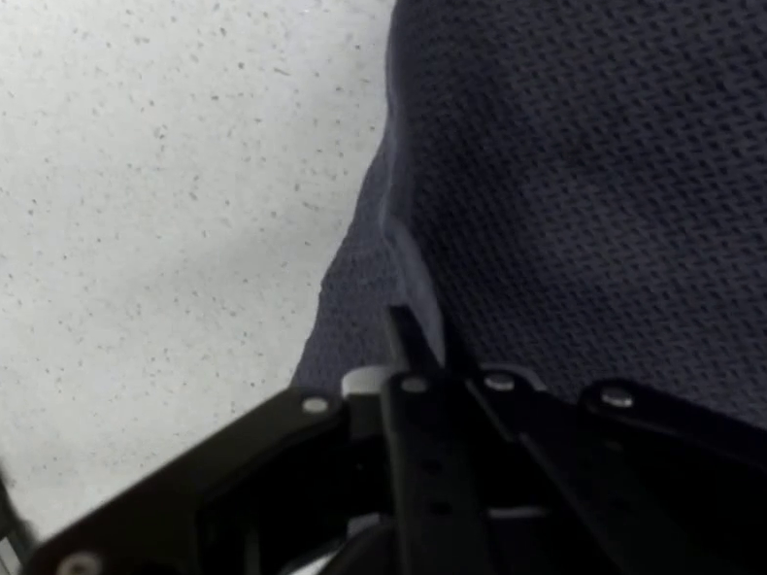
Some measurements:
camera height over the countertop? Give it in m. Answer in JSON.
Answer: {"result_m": 0.236}
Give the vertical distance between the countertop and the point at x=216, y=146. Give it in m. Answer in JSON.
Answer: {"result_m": 0.000}
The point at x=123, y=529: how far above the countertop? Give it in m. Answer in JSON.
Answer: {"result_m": 0.184}
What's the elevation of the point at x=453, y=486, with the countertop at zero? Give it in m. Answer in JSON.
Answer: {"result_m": 0.163}
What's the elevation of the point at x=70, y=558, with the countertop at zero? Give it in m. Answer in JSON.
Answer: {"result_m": 0.191}
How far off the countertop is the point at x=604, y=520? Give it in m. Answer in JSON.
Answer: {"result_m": 0.163}
